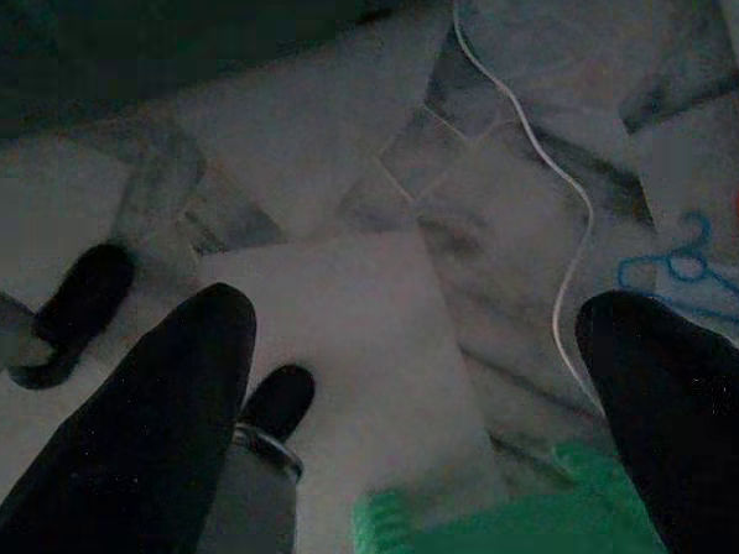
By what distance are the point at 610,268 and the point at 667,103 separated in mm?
257

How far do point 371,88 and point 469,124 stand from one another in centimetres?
14.2

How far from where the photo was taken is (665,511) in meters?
0.075

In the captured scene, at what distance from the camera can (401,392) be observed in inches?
26.65

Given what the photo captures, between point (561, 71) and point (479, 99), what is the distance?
0.128 meters

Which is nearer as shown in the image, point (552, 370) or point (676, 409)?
point (676, 409)

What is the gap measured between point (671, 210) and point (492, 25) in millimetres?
366

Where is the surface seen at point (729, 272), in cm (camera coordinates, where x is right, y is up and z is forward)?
(50.5, 0.6, 69.6)

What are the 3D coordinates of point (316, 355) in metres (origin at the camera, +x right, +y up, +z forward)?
(-0.070, -0.104, 0.665)

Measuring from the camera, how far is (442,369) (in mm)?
682

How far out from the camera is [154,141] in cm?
63.8

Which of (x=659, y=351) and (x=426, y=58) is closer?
(x=659, y=351)

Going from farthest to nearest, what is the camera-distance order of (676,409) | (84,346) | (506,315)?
(506,315) → (84,346) → (676,409)

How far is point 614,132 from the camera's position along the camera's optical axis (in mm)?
705

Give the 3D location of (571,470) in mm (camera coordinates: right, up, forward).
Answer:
(257, -247, 638)

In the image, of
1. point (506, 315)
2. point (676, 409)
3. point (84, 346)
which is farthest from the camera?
point (506, 315)

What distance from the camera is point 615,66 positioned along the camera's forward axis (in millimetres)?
708

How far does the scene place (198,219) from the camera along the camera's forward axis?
0.647 meters

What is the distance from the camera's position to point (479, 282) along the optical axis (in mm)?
685

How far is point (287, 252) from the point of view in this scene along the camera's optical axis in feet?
2.165

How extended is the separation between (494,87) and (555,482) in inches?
21.58

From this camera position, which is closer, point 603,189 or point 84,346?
point 84,346

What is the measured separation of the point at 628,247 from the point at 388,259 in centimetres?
34.2
